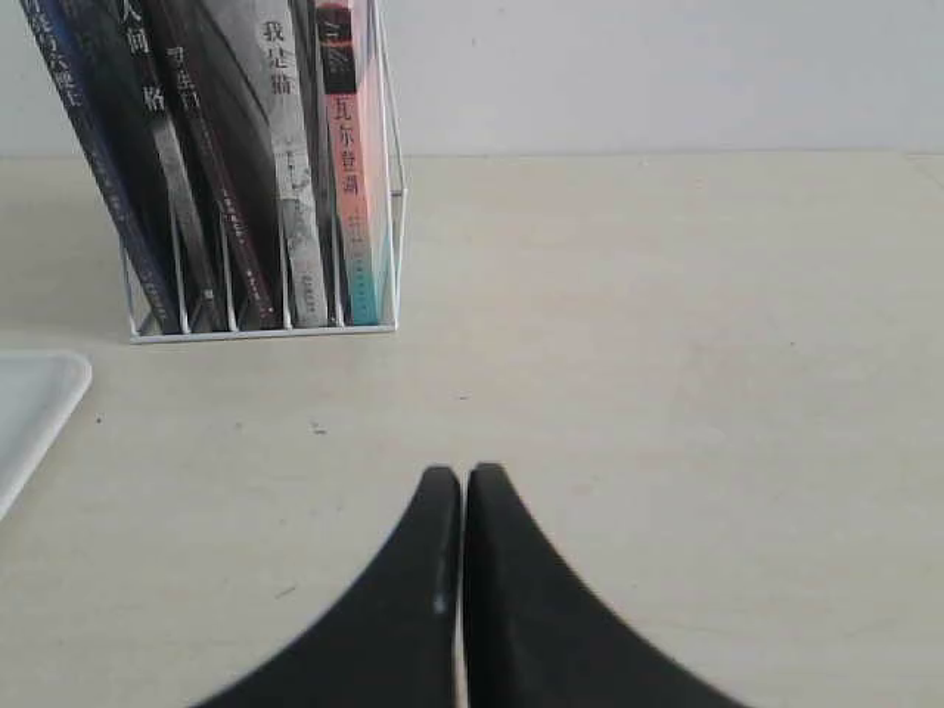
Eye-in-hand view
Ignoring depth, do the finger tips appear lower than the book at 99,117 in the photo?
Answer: Yes.
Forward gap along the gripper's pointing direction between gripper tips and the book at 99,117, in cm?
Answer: Looks like 29.2 centimeters.
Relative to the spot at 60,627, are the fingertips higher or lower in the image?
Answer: The fingertips are higher in the image.
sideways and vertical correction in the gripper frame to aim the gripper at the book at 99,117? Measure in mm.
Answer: It's 187 millimeters to the left and 39 millimeters up in the gripper's frame.
